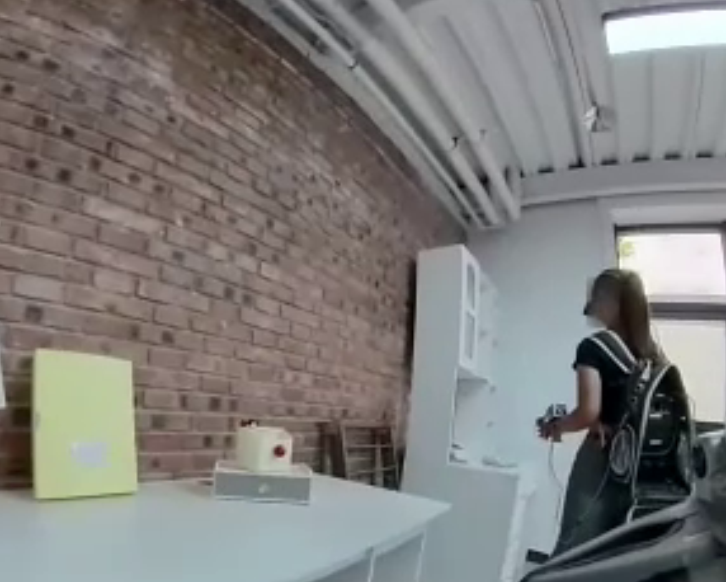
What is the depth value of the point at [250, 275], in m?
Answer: 1.26 meters
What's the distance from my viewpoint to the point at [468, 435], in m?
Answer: 2.50 meters
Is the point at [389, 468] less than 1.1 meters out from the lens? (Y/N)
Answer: N
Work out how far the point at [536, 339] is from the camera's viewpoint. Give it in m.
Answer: 2.93 meters
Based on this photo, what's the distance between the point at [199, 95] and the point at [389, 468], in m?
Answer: 1.75 meters
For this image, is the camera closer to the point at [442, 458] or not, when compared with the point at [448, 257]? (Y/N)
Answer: Y
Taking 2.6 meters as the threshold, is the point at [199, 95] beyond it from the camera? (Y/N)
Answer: N
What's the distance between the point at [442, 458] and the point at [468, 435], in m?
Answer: 0.70 meters
